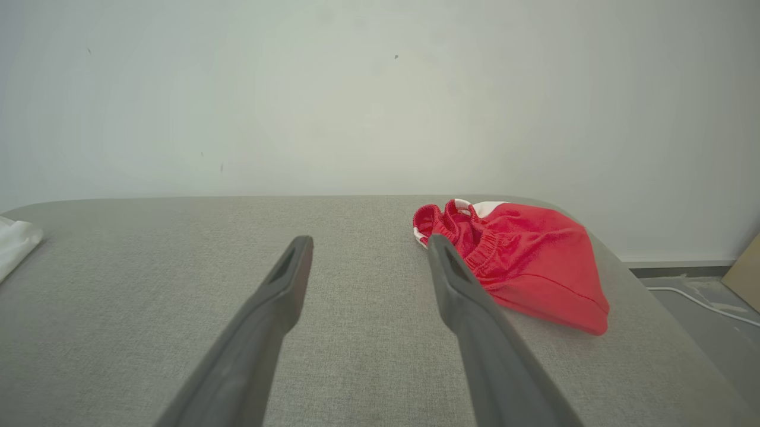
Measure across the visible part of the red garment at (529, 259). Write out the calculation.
True size ≈ 18.0 cm
Edge pixels: (413, 224), (599, 280)
Size in pixels = sqrt((599 - 413)^2 + (280 - 224)^2) = 194 px
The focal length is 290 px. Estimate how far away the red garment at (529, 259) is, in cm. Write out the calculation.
Distance = focal length * true size / size in pixels = 290 * 18.0 / 194 = 26.9 cm
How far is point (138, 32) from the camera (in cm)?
46.7
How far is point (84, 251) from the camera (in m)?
0.372
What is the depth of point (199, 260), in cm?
33.9
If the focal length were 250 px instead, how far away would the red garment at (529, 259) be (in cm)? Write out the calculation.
Distance = focal length * true size / size in pixels = 250 * 18.0 / 194 = 23.2 cm
